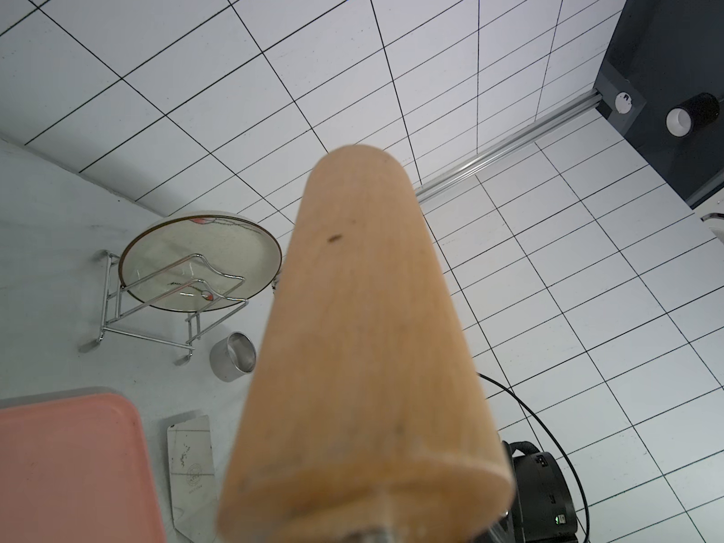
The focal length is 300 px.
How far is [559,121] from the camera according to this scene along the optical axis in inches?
30.63

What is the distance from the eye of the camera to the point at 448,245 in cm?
76.8

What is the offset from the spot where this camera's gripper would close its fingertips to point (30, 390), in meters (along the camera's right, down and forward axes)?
(-0.312, 0.053, 0.205)

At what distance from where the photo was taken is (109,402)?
35.0cm

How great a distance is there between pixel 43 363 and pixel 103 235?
7.55 inches

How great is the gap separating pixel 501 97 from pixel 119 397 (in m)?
0.829

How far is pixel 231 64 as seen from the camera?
419 mm

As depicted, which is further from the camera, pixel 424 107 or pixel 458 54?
pixel 424 107

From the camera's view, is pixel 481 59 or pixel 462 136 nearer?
pixel 481 59

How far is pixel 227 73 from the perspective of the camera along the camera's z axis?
426 millimetres

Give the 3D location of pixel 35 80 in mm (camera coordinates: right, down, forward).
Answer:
(-363, -200, 362)

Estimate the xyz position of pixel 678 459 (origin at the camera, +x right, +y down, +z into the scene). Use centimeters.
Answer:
(61.7, 34.5, 55.5)

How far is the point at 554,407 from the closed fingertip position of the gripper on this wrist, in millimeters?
706

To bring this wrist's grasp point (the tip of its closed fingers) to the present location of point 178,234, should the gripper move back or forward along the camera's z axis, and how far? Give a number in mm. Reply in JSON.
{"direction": "forward", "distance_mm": 266}

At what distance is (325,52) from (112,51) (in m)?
0.256

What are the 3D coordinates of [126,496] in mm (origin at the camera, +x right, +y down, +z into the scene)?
(-241, 216, 326)

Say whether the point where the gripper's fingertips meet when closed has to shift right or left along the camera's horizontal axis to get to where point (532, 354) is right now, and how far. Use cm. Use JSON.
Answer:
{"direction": "right", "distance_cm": 37.9}

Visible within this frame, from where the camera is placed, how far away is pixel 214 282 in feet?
1.424

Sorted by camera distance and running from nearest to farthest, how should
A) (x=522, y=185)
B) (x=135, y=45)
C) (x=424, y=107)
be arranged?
(x=135, y=45)
(x=424, y=107)
(x=522, y=185)

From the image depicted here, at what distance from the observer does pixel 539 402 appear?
2.086 feet

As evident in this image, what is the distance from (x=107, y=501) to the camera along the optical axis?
1.018ft

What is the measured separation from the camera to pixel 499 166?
2.599 feet

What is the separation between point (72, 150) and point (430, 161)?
0.653 meters

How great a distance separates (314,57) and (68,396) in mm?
486

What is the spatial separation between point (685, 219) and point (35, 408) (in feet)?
3.711

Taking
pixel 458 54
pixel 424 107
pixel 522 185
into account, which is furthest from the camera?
pixel 522 185

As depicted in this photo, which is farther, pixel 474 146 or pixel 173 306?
pixel 474 146
